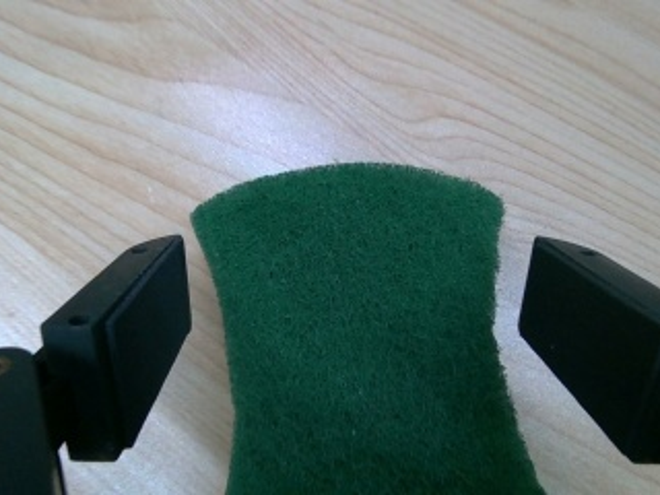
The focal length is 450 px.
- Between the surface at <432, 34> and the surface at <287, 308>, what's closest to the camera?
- the surface at <287, 308>
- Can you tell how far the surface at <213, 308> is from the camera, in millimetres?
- 125 millimeters
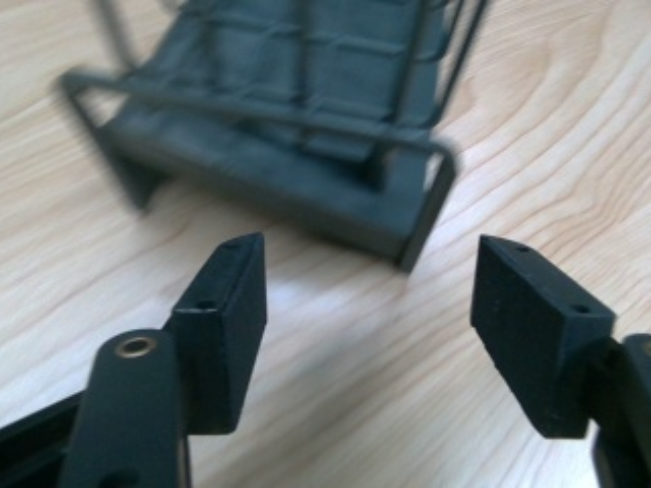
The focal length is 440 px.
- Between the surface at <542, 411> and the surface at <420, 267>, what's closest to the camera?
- the surface at <542, 411>
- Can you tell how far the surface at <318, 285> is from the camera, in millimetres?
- 141 millimeters
